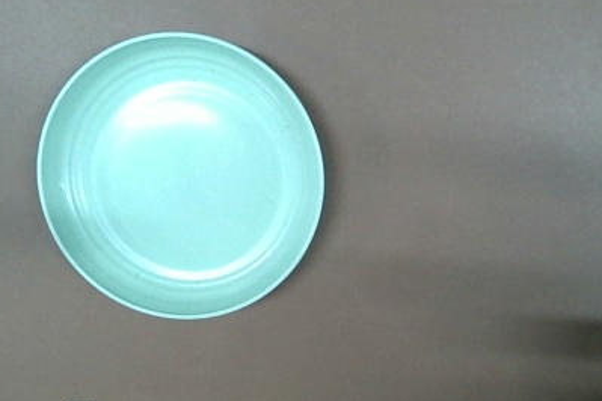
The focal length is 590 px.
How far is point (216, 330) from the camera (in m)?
0.448
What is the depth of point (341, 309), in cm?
44.1
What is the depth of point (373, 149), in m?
0.416
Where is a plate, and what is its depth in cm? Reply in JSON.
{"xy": [183, 172], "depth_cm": 41.9}
